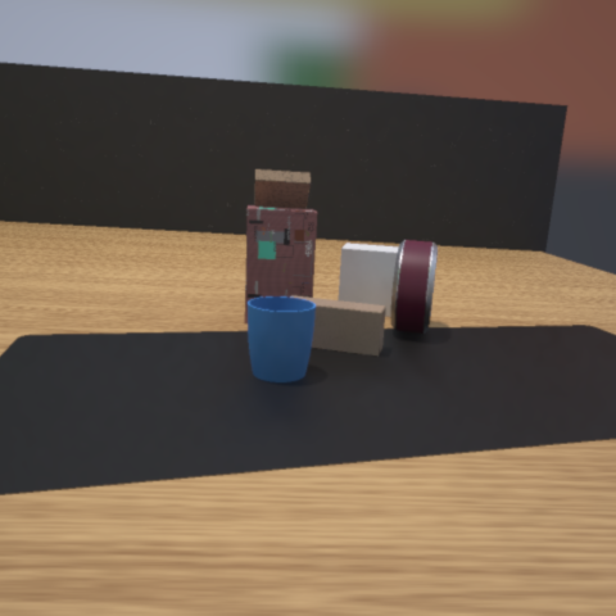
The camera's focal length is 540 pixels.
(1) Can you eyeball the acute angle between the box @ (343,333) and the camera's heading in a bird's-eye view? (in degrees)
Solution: 75 deg
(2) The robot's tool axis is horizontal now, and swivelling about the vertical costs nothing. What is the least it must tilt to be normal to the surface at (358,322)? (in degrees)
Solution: 0 deg
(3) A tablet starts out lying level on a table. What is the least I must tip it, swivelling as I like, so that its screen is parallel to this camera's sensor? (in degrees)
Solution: 77 deg
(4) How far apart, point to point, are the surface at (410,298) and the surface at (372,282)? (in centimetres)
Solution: 9.6 cm
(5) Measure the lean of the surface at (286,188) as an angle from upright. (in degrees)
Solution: 44 deg
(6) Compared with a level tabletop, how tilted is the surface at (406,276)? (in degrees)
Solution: 68 deg
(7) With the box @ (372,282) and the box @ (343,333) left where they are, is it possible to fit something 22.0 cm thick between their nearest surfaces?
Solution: no
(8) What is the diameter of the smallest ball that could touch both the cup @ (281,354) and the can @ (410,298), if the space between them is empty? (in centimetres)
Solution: 10.9 cm
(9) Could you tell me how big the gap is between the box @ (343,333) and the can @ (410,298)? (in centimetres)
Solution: 2.6 cm
